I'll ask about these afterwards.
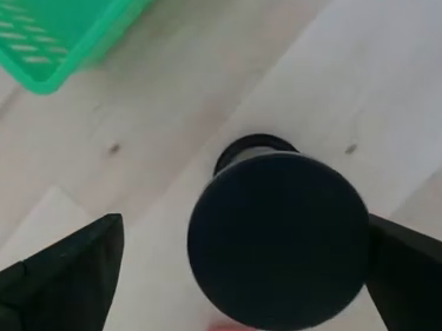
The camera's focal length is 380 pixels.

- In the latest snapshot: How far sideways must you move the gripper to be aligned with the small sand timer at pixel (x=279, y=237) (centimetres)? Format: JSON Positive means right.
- {"right_cm": 0.8}
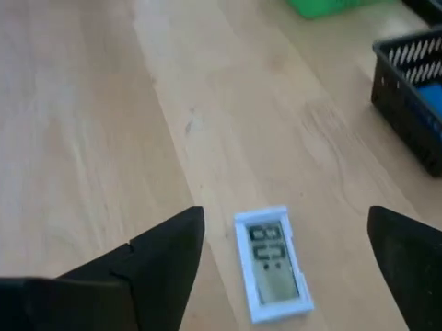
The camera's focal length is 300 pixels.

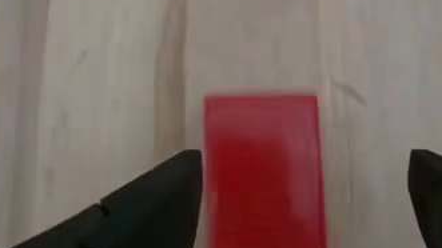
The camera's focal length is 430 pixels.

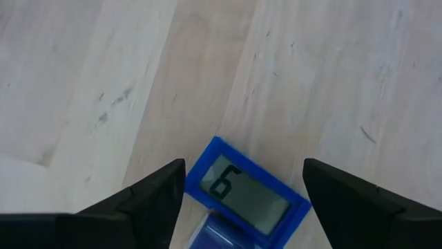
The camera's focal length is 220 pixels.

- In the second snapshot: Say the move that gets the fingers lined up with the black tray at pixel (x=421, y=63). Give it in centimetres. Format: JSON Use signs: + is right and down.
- {"right_cm": 12.9, "down_cm": -4.9}
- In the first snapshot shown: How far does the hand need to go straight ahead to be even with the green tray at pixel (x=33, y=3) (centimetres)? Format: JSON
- {"estimate_cm": 10.6}
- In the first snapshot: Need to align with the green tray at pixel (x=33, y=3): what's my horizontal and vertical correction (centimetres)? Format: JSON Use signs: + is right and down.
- {"right_cm": -9.3, "down_cm": -6.4}
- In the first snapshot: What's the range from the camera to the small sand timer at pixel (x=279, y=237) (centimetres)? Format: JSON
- {"estimate_cm": 9.1}
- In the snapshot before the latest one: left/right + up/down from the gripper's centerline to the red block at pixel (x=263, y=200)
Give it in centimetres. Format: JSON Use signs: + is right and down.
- {"right_cm": -1.0, "down_cm": 1.5}
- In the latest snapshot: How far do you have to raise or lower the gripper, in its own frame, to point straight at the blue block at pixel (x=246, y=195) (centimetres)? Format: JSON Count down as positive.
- {"down_cm": 2.0}
